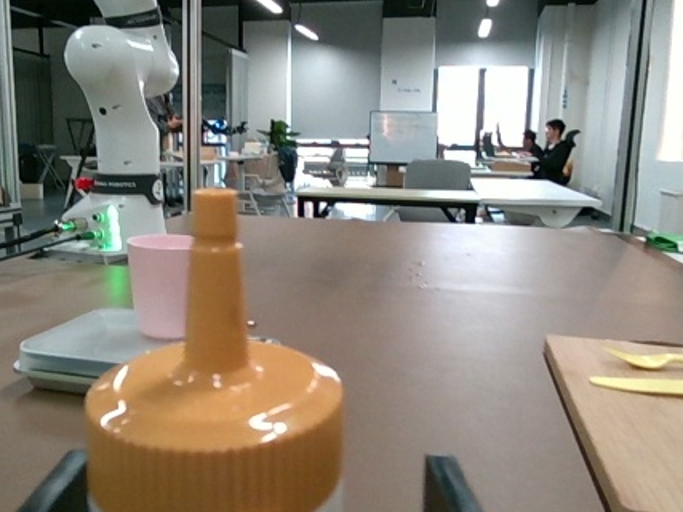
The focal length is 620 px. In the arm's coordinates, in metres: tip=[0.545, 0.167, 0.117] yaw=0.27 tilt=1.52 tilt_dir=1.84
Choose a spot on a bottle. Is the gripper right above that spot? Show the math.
Bottle: at (216, 501)
Going straight down, the gripper lands: below the picture
Error right in the picture: about -0.007 m
Error up in the picture: about -0.045 m (measured in the arm's xy plane; from this camera angle, the point appears above the landing spot)
Picture right, in the arm's axes = (cos(yaw), sin(yaw)) = (cos(0.27), sin(0.27)) = (0.964, 0.267)
Picture up, in the arm's axes = (-sin(yaw), cos(yaw)) = (-0.267, 0.964)
Move = error right * picture right + error up * picture up = -0.007 * (0.964, 0.267) + (-0.045) * (-0.267, 0.964) = (0.005, -0.045) m
Goal = tip + move = (0.545, 0.167) + (0.005, -0.045) = (0.550, 0.122) m
Distance to move = sqrt(0.005^2 + (-0.045)^2) = 0.045 m
Lined up (within 0.02 m)? 0.045 >= 0.02, so no
